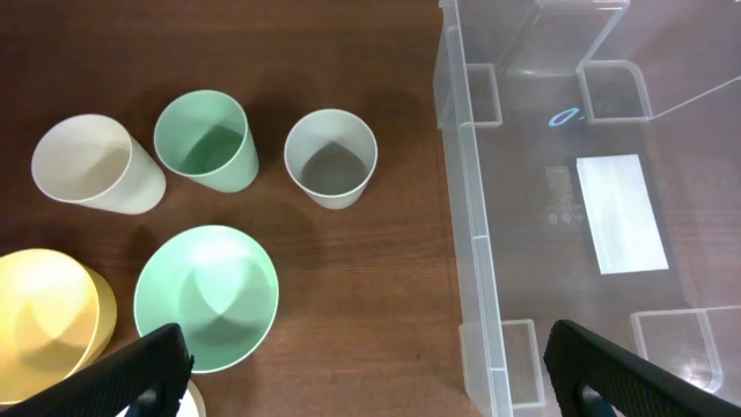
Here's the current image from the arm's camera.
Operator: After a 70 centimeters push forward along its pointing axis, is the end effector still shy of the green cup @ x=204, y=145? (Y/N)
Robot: N.
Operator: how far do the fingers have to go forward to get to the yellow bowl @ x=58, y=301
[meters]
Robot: The yellow bowl @ x=58, y=301 lies ahead of the gripper tips, along the gripper axis, by 0.204 meters.
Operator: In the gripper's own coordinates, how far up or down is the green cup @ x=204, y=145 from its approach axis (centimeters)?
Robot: The gripper's vertical error to the green cup @ x=204, y=145, expressed in its own frame, is 3.5 centimeters down.
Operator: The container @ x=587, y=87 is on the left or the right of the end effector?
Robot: Aligning the TCP with the container @ x=587, y=87 requires a shift to the right.
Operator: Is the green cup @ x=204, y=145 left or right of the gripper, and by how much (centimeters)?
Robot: Measured left/right from the fingertips, the green cup @ x=204, y=145 sits 16.7 centimeters left.
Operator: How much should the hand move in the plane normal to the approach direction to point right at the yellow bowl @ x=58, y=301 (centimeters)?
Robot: To center the yellow bowl @ x=58, y=301 on the tool axis, the gripper moves 29.4 centimeters left and 15.9 centimeters down.
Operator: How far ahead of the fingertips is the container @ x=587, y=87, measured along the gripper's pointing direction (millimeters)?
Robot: The gripper's remaining advance to be level with the container @ x=587, y=87 is 375 millimeters.
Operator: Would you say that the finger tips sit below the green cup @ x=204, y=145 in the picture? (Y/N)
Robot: Y.
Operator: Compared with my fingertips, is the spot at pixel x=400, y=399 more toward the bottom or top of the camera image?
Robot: The spot at pixel x=400, y=399 is closer to the bottom edge than the fingertips.
